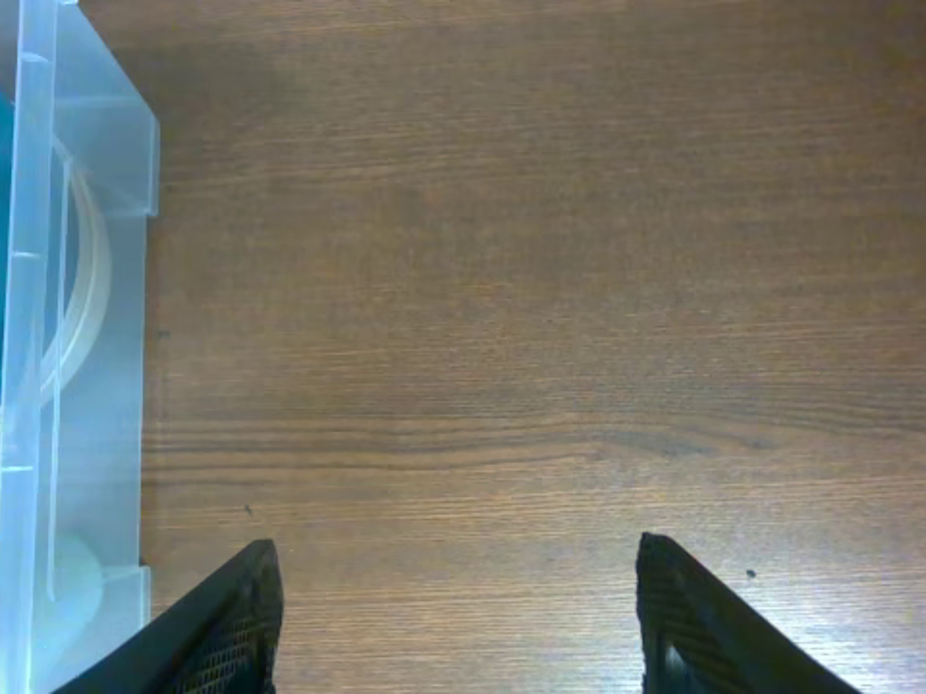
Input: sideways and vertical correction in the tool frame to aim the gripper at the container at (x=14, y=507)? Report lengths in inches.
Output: You'd move 6.1 in left and 3.0 in down.
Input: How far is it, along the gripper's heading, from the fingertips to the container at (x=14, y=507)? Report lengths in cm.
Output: Still 10.6 cm.
